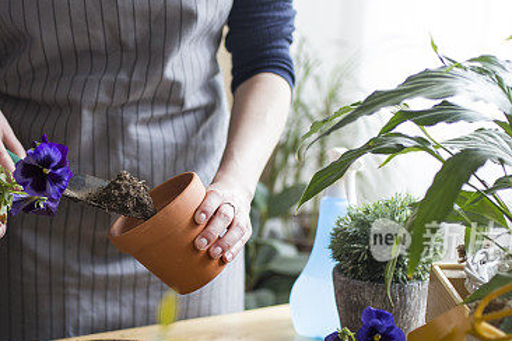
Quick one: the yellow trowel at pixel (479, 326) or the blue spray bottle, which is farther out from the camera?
blue spray bottle
